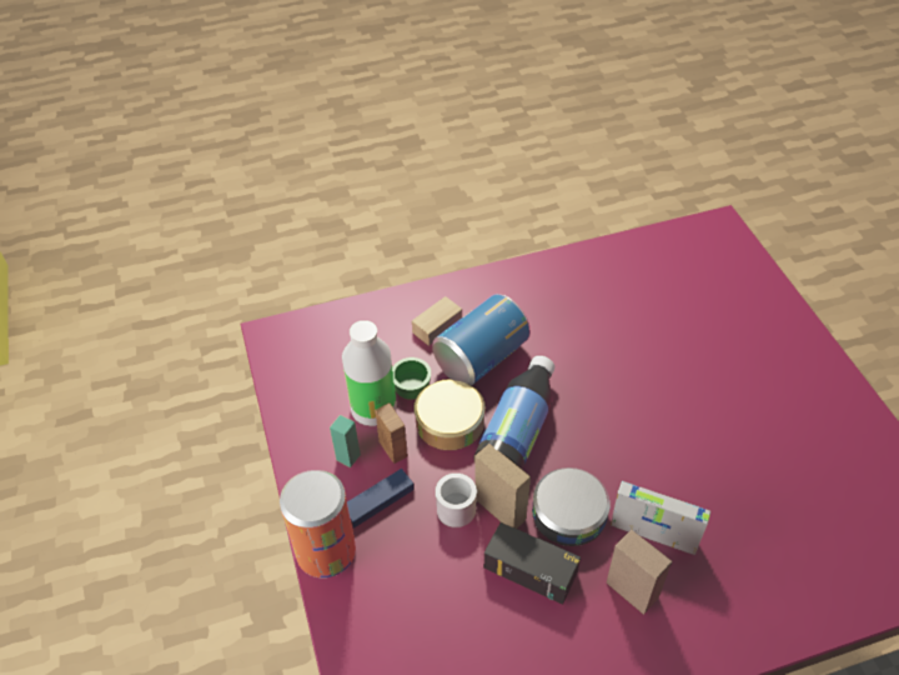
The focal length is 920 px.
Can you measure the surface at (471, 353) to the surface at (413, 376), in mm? 98 mm
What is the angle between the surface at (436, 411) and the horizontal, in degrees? 0 degrees
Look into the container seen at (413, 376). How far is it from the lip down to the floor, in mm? 22 mm
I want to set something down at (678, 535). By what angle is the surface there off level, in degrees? 90 degrees
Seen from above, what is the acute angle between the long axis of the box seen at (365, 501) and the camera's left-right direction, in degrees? 36 degrees
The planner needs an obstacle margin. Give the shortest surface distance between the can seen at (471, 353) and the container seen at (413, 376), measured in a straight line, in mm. 14 mm
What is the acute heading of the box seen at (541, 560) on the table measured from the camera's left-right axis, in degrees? 27 degrees
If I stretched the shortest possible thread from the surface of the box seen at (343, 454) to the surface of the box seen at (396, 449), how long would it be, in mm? 28 mm
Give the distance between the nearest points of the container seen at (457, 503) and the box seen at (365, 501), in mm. 33 mm
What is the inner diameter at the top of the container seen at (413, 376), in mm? 43 mm
